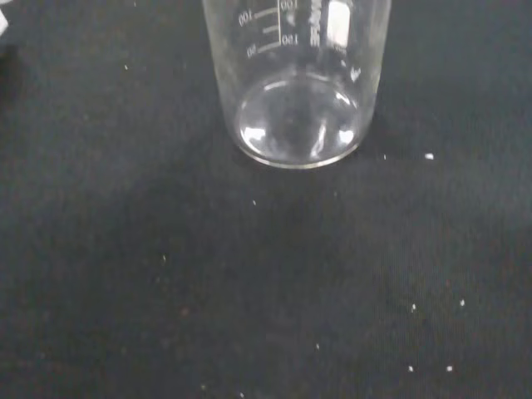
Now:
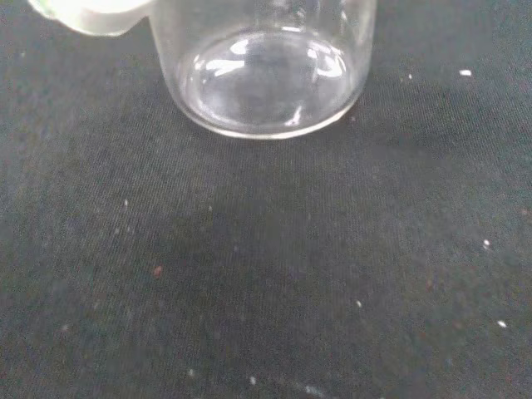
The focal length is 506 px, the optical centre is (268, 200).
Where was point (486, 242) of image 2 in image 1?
[416, 307]
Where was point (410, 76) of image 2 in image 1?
[385, 155]
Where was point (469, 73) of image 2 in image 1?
[433, 154]
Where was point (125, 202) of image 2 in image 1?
[163, 256]
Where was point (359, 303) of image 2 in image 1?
[319, 348]
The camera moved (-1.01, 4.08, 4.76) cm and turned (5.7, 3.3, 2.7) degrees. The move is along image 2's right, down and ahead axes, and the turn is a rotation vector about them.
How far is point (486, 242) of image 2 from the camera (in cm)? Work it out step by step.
Match in image 1: (416, 307)
Lens distortion: small
Without the rotation = (416, 307) rotated by (-5.7, -3.3, -2.7) degrees = (394, 352)
Shift in y = 352 - 242 = 110 px
Pixels from centre = 352 - 200 = 152 px
Depth = (focal length * move down - pixels from centre * move ahead) / shift = (506 * 4.08 - 152 * 4.76) / 110 = (2064.48 - 723.52) / 110 = 1340.96 / 110 = 12.2 cm
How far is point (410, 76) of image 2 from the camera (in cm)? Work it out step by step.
Match in image 1: (385, 155)
Lens distortion: small
Without the rotation = (385, 155) rotated by (-5.7, -3.3, -2.7) degrees = (353, 201)
Shift in y = 201 - 76 = 125 px
Pixels from centre = 201 - 200 = 1 px
Depth = (focal length * move down - pixels from centre * move ahead) / shift = (506 * 4.08 - 1 * 4.76) / 125 = (2064.48 - 4.76) / 125 = 2059.72 / 125 = 16.5 cm
